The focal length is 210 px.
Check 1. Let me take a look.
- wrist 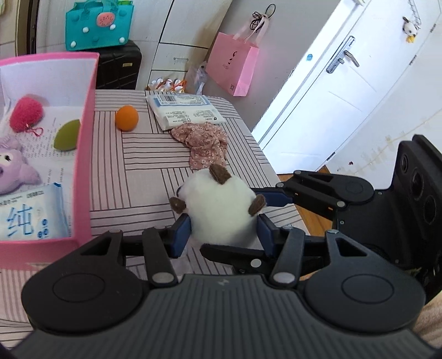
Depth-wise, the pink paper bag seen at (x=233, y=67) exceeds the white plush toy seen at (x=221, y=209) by 759 mm.
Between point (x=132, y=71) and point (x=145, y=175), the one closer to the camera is point (x=145, y=175).
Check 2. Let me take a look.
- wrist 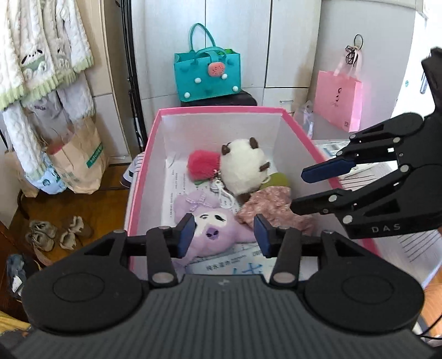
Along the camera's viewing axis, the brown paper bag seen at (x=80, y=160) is 839 mm out.
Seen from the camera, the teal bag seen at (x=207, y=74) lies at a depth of 825 mm.
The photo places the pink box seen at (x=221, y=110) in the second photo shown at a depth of 313 mm.
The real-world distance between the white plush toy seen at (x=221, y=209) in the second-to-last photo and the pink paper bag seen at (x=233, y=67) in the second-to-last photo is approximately 923 mm.
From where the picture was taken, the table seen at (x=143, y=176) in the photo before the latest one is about 283 mm away.
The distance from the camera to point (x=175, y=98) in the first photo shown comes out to 393 mm.
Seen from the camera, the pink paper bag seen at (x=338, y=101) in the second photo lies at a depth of 895 mm.
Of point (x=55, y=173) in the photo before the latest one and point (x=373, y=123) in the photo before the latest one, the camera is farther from point (x=373, y=123) in the photo before the latest one.
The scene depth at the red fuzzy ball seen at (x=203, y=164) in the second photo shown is 316 mm.
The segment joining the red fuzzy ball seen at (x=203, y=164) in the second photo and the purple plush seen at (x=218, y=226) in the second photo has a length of 114 mm.
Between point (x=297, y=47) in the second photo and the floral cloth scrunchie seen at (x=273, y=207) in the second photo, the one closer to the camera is the floral cloth scrunchie seen at (x=273, y=207) in the second photo.
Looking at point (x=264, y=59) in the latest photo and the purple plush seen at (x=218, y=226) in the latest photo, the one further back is point (x=264, y=59) in the latest photo.
